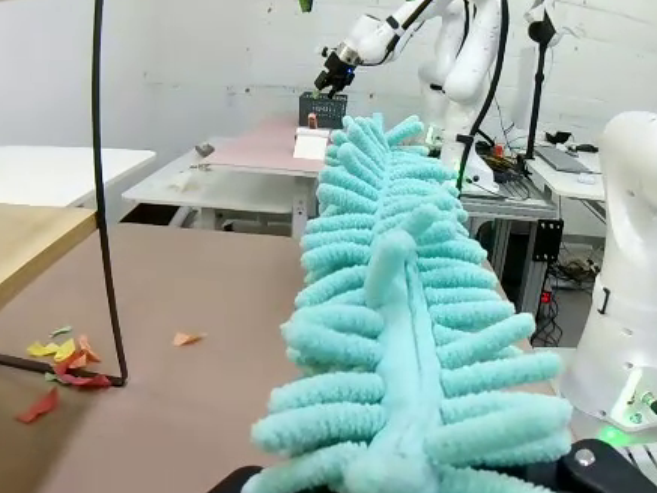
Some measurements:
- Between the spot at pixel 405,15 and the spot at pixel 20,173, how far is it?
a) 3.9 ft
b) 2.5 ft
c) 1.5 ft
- a) 3.9 ft
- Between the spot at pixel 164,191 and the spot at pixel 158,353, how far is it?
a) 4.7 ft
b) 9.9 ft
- a) 4.7 ft
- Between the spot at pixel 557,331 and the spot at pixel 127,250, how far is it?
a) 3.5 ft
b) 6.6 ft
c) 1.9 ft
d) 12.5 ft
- b) 6.6 ft
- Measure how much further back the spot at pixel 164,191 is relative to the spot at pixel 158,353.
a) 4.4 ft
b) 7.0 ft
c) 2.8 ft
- a) 4.4 ft
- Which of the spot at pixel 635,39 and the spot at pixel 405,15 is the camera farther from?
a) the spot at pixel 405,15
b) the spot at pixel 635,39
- b) the spot at pixel 635,39
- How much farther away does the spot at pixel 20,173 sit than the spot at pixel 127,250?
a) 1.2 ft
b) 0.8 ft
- a) 1.2 ft
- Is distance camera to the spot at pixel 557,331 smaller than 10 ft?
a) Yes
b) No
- a) Yes
